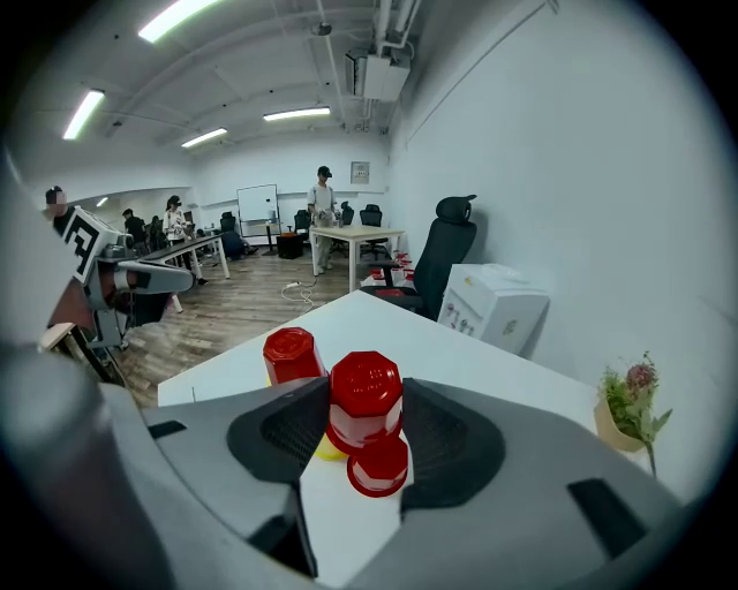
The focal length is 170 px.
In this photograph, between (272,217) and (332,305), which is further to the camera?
(272,217)

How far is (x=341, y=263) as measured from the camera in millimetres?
3411

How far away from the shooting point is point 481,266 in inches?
25.65

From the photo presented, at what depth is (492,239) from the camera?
2.604ft

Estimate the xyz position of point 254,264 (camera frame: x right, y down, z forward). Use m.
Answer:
(-2.359, -0.573, 3.233)

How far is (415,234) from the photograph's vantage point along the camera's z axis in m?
2.086

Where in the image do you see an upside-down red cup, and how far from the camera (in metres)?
(364, 401), 0.091 metres

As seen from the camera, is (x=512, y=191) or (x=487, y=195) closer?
(x=512, y=191)

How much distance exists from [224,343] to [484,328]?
1882mm

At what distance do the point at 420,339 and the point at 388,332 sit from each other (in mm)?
78

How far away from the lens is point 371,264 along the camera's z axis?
1.355 metres

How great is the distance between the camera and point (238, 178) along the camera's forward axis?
3.611 m

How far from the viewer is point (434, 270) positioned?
1.031 metres

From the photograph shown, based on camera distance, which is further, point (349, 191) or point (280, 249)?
point (349, 191)

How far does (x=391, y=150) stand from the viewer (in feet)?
10.875

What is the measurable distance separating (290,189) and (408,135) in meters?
3.268

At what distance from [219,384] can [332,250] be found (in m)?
3.995

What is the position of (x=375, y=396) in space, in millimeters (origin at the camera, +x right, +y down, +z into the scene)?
(4, 62, 93)
